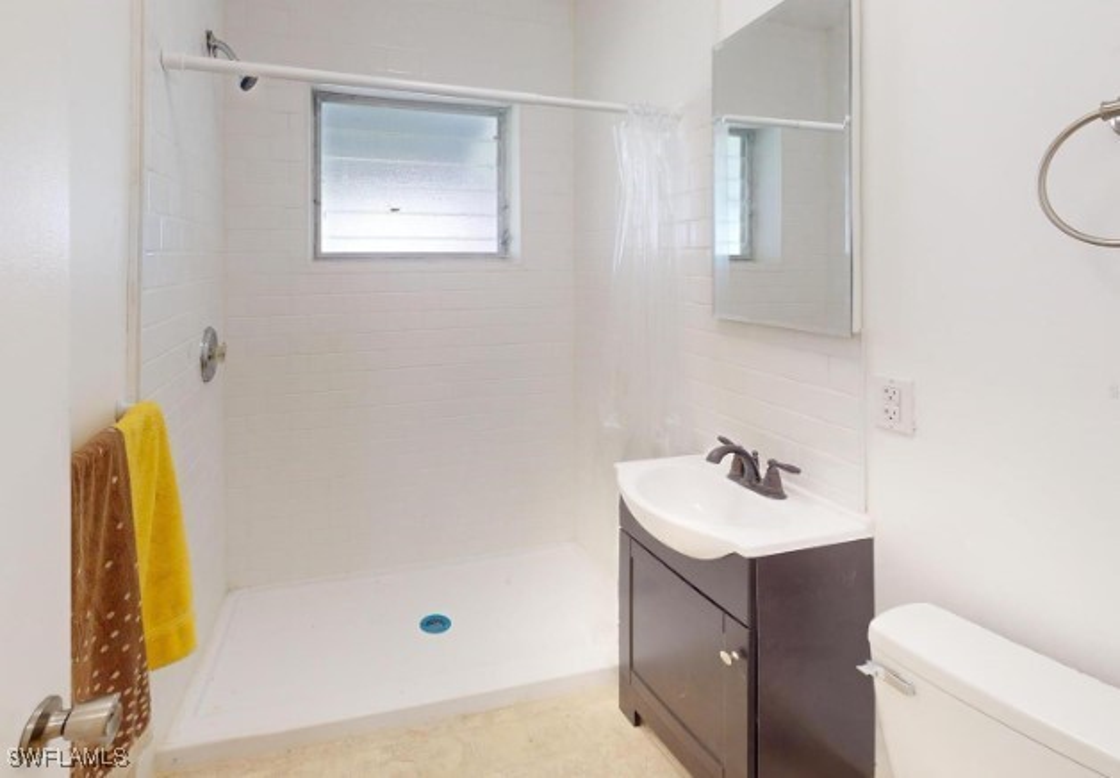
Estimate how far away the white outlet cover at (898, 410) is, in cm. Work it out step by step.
Edge pixels: (896, 378), (897, 433)
True span ≈ 12.0 cm
Span in pixels = √((897 − 896)² + (433 − 378)²) = 55 px
Focal length ≈ 670 px
Distance = focal length × true span ÷ span in pixels = 670 × 12.0 ÷ 55 = 146.2 cm
